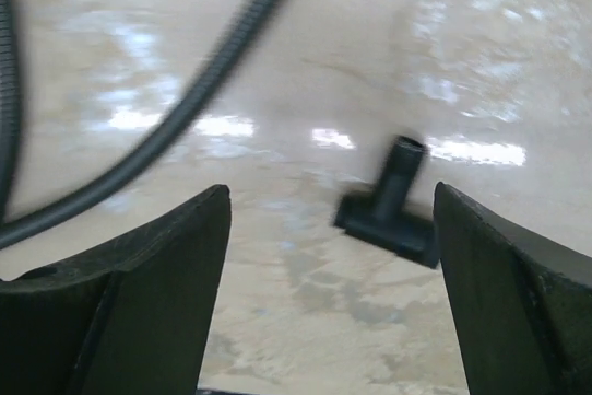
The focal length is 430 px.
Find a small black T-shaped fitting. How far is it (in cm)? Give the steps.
Position in the image: (373, 217)
Edge pixels: (383, 248), (424, 146)
Size in the image = sqrt((424 - 383)^2 + (248 - 146)^2) = 110 px
True size: about 6.0 cm
Depth = focal length * true size / size in the image = 430 * 6.0 / 110 = 23.5 cm
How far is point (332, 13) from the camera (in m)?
0.222
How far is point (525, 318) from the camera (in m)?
0.077
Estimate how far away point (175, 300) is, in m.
0.099
